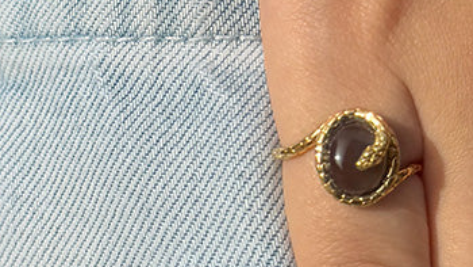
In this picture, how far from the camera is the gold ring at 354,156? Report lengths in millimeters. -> The range from the camera to the gold ring at 354,156 is 253 mm.
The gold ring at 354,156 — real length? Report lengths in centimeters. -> Measured along its longest side, the gold ring at 354,156 is about 2 cm.
